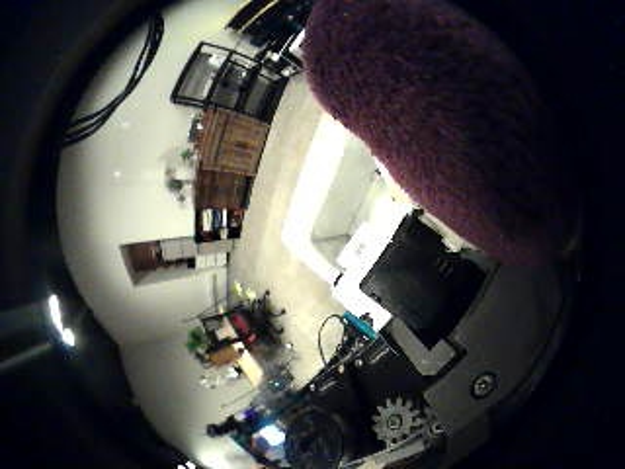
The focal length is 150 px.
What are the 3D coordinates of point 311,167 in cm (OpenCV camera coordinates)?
(0.4, -19.4, 42.6)

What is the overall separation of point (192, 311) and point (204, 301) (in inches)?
17.52

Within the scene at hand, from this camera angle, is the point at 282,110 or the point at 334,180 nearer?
the point at 334,180

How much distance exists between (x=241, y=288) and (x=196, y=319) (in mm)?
1552

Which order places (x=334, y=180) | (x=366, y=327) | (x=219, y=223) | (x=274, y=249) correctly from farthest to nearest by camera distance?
(x=219, y=223)
(x=274, y=249)
(x=366, y=327)
(x=334, y=180)

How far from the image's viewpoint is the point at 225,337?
6.160ft

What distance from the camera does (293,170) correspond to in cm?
153.5

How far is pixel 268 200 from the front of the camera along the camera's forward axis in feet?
6.146

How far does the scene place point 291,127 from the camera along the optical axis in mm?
1518

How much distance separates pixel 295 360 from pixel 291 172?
8.954 ft

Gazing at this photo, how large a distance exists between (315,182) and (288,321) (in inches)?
79.27

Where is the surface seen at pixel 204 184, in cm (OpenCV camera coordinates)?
(-142.6, -61.5, 164.0)

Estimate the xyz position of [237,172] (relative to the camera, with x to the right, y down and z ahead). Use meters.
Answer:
(-1.014, -0.800, 1.821)

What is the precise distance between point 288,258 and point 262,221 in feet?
2.226

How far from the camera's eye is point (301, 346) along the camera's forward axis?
1.704 metres

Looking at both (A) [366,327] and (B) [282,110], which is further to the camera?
(B) [282,110]

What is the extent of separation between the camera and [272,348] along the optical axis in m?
2.129

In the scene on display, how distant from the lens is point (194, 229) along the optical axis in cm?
194.6

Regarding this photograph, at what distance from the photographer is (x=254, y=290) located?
234.9 cm

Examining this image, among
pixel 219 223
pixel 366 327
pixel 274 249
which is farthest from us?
pixel 219 223

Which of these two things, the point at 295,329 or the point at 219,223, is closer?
the point at 295,329

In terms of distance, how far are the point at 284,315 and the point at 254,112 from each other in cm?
307.1

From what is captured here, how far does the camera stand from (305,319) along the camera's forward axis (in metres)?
1.602
